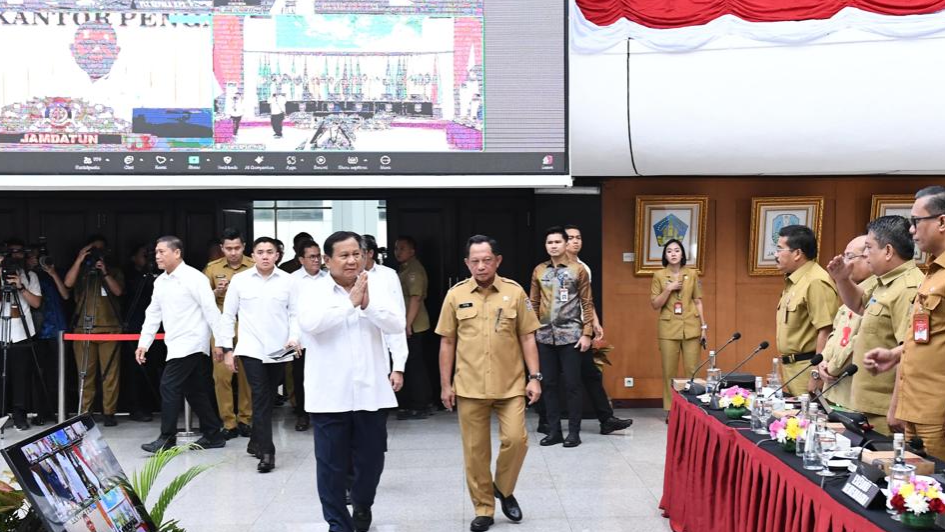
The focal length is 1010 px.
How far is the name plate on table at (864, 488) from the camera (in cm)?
279.7
